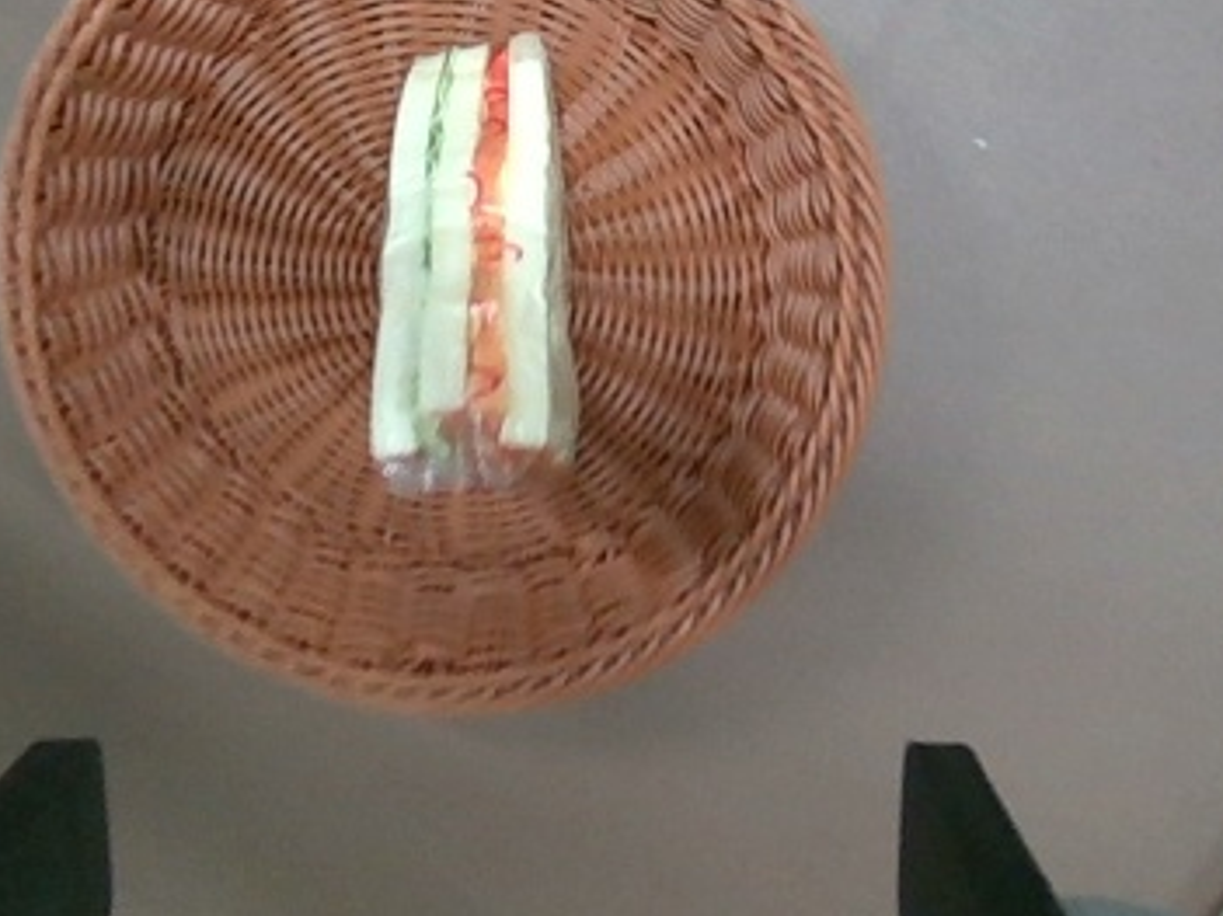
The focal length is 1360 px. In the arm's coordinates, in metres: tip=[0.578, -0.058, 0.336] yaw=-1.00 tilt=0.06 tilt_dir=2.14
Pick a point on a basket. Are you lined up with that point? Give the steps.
Basket: pixel (155, 346)
Where the gripper would land: (627, 327)
Error right in the picture ~ -0.171 m
Error up in the picture ~ -0.007 m
Picture right, in the arm's axes = (cos(yaw), sin(yaw)) = (cos(-1.00), sin(-1.00)) = (0.540, -0.841)
Picture up, in the arm's axes = (-sin(yaw), cos(yaw)) = (0.841, 0.540)
Move = error right * picture right + error up * picture up = -0.171 * (0.540, -0.841) + (-0.007) * (0.841, 0.540) = (-0.098, 0.140) m
Goal = tip + move = (0.578, -0.058) + (-0.098, 0.140) = (0.480, 0.082) m
Distance to move = sqrt((-0.098)**2 + 0.140**2) = 0.171 m
Lined up (within 0.02 m)? 0.171 >= 0.02, so no
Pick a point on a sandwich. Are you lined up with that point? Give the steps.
Sandwich: pixel (475, 266)
Where the gripper would land: (627, 327)
Error right in the picture ~ -0.040 m
Error up in the picture ~ 0.032 m
Picture right, in the arm's axes = (cos(yaw), sin(yaw)) = (cos(-1.00), sin(-1.00)) = (0.540, -0.841)
Picture up, in the arm's axes = (-sin(yaw), cos(yaw)) = (0.841, 0.540)
Move = error right * picture right + error up * picture up = -0.040 * (0.540, -0.841) + 0.032 * (0.841, 0.540) = (0.005, 0.051) m
Goal = tip + move = (0.578, -0.058) + (0.005, 0.051) = (0.583, -0.007) m
Distance to move = sqrt(0.005**2 + 0.051**2) = 0.051 m
Lined up (within 0.02 m)? 0.051 >= 0.02, so no
